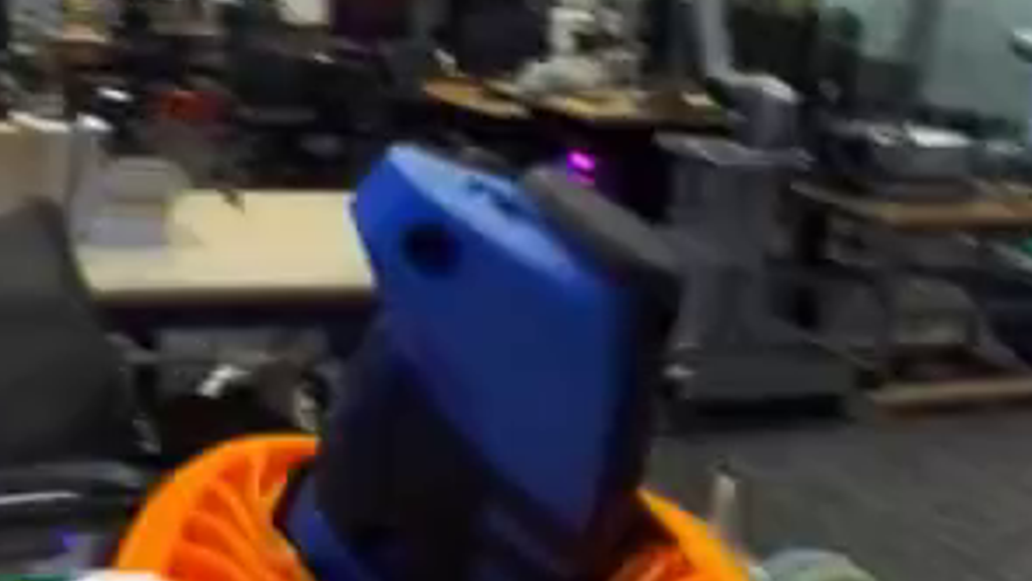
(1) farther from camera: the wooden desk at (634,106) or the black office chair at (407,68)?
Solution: The black office chair.
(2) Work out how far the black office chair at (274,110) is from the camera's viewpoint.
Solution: 240.3 inches.
